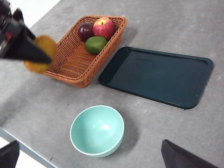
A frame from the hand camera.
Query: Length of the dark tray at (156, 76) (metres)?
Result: Roughly 0.268 metres.
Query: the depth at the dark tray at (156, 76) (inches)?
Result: Around 20.1 inches.
